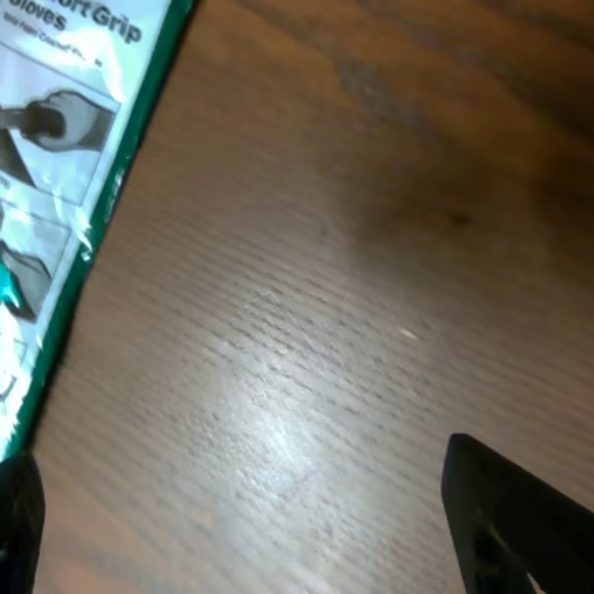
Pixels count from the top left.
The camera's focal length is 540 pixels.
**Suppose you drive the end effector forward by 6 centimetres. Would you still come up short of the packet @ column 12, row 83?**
yes

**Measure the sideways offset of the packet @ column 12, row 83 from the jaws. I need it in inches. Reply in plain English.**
To line the gripper up with the packet @ column 12, row 83, it needs to move 2.9 inches left.

